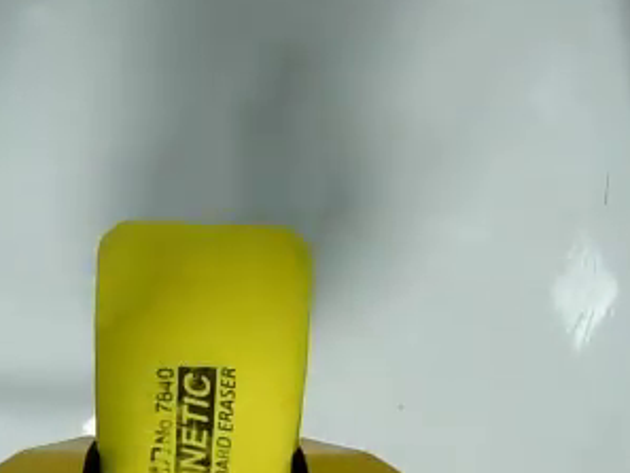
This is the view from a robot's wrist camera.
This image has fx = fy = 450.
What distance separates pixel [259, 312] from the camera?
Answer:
About 9.0 cm.
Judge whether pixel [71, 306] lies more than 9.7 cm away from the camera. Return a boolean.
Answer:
True
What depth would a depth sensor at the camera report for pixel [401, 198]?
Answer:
The depth is 18.5 cm.
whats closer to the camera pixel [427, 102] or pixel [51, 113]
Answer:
Pixel [51, 113] is in front.
